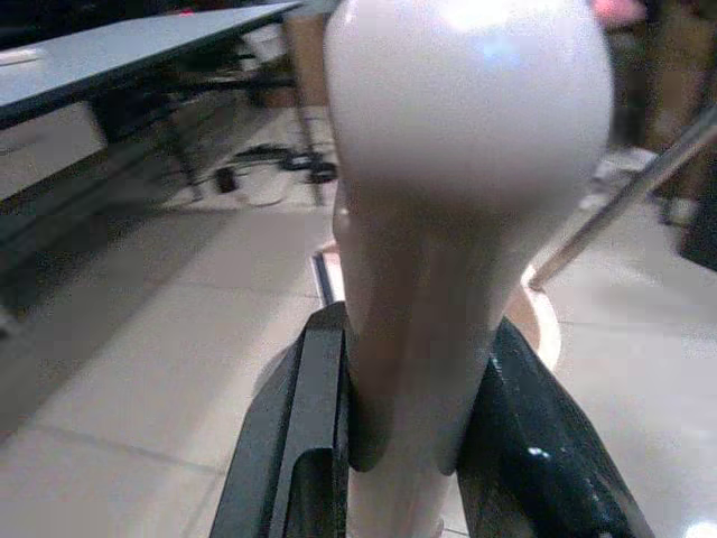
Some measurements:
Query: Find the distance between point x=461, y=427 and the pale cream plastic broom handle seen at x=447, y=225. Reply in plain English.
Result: The distance of point x=461, y=427 from the pale cream plastic broom handle seen at x=447, y=225 is about 3.3 cm.
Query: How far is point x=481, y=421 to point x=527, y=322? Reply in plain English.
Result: Point x=481, y=421 and point x=527, y=322 sit about 45.4 cm from each other.
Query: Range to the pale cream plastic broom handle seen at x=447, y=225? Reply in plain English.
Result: The distance between the camera and the pale cream plastic broom handle seen at x=447, y=225 comes out to 5.4 cm.
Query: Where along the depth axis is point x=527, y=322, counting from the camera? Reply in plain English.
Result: Looking through the camera, point x=527, y=322 is about 48.9 cm away.
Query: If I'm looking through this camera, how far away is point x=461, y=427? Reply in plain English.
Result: The distance from the camera to point x=461, y=427 is 6.9 cm.
